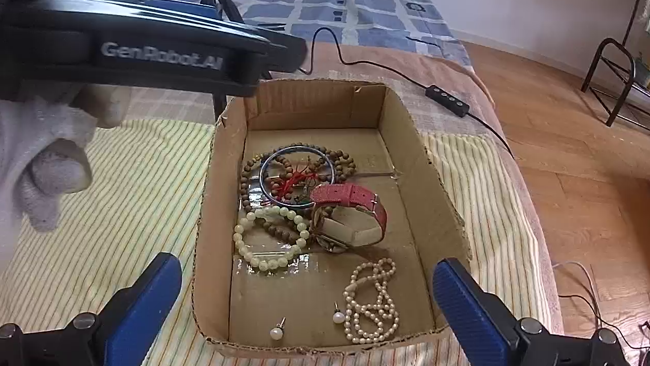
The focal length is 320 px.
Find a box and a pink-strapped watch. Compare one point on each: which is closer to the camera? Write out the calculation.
Box: pixel (359, 119), depth ≈ 35.9 cm
Pink-strapped watch: pixel (333, 235), depth ≈ 24.9 cm
Compare the depths: 24.9 < 35.9
Answer: pink-strapped watch
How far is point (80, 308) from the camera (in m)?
0.20
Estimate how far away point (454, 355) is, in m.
0.19
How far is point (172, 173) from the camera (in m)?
0.32
